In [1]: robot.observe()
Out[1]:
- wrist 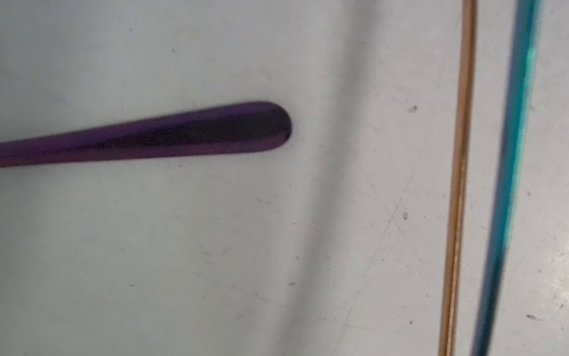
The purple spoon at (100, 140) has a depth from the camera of 0.13 m.
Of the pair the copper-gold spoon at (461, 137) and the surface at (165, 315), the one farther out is the surface at (165, 315).
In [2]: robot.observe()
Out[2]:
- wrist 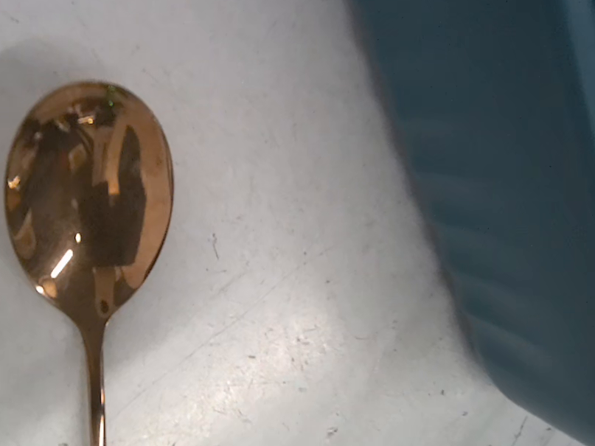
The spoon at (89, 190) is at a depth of 0.10 m.
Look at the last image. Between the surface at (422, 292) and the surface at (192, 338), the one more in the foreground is the surface at (192, 338).
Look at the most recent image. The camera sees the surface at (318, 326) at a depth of 0.15 m.
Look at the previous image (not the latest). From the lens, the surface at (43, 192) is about 0.14 m away.
